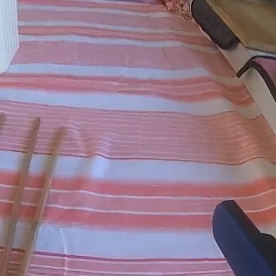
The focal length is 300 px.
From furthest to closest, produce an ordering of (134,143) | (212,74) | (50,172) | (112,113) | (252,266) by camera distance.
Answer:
1. (212,74)
2. (112,113)
3. (134,143)
4. (50,172)
5. (252,266)

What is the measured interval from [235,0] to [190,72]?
32.7cm

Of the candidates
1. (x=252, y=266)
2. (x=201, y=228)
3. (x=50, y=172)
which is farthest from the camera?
(x=50, y=172)

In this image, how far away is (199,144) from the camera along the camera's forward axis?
1.061 ft

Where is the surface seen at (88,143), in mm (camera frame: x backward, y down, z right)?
(-303, 5, -50)

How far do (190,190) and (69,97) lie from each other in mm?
188

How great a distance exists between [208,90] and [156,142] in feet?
0.43

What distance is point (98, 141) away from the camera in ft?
1.01

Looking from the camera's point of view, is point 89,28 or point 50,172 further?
point 89,28

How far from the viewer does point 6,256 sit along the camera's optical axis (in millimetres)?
190

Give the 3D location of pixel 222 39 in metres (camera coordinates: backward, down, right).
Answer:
(-0.481, -0.167, 0.152)

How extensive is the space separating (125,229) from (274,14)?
23.09 inches

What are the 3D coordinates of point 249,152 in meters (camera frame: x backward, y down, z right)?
(-0.314, 0.017, 0.124)

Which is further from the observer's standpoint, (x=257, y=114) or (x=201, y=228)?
(x=257, y=114)

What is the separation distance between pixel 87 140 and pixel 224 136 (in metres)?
0.16

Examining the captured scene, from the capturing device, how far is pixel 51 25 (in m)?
0.54

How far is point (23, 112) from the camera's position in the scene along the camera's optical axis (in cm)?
32.5

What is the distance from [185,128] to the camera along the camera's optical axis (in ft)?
1.12

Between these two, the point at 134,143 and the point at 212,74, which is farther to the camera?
the point at 212,74

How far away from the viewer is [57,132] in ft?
1.01

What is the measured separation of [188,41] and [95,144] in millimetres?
340

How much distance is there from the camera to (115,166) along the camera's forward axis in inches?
11.13

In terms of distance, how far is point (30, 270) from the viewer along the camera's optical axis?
0.620ft
